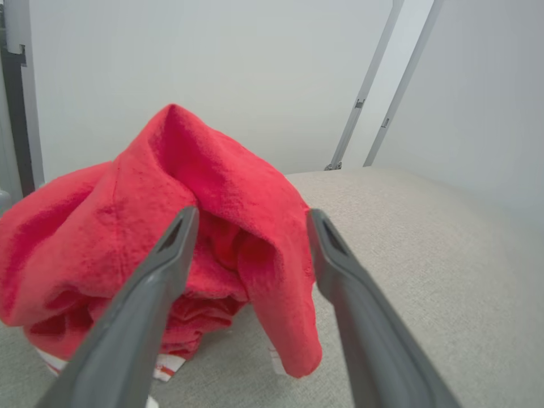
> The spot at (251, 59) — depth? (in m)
Approximately 0.704 m
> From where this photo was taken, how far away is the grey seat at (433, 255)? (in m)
Approximately 0.397 m
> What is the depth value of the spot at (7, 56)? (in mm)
Approximately 392 mm
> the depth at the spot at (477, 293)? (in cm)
Approximately 35.2 cm
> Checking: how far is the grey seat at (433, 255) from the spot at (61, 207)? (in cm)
Approximately 43.0 cm
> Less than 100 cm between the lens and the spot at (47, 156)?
Yes
